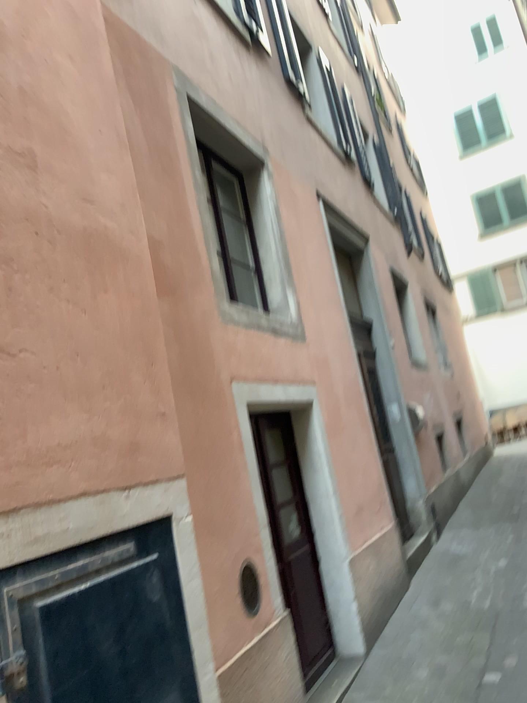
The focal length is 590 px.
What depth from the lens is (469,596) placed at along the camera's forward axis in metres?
4.37

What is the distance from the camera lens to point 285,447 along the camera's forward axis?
163 inches

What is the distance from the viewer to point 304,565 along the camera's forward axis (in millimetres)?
3789

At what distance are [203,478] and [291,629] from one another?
3.32ft

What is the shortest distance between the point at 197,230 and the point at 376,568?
278 cm

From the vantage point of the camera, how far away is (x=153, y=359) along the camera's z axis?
2148mm

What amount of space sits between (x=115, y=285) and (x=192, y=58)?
7.26 ft

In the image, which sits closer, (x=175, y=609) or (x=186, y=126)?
(x=175, y=609)

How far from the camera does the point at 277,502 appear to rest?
3781 millimetres

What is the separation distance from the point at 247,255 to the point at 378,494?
2.28 m

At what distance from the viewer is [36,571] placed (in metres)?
1.46

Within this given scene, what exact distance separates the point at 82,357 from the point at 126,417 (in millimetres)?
258

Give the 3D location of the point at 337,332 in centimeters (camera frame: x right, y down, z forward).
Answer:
(61, -14, 489)

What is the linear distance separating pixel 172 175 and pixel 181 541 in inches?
70.7

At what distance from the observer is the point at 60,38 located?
2.16 meters

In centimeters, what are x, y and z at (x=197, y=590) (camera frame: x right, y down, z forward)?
(-23, 83, 204)

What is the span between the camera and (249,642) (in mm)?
2535

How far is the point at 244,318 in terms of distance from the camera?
11.2ft

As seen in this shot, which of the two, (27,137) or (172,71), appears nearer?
(27,137)

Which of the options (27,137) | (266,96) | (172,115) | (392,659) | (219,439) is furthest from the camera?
(266,96)

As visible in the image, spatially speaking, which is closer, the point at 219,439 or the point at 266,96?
the point at 219,439

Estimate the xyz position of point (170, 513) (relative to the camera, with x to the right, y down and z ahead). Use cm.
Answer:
(-32, 56, 202)

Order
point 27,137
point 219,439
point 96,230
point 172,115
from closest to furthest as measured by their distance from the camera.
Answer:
point 27,137 < point 96,230 < point 219,439 < point 172,115
